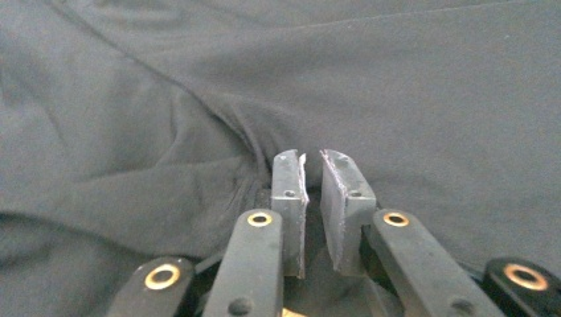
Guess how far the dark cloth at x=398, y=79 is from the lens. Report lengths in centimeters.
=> Approximately 16 centimeters.
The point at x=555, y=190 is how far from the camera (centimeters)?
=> Approximately 12 centimeters.
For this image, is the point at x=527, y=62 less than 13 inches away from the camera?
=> Yes.
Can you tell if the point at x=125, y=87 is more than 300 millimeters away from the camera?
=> No.
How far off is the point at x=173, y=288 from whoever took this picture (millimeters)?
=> Approximately 54 millimeters.
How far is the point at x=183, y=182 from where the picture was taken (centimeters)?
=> Approximately 11 centimeters.
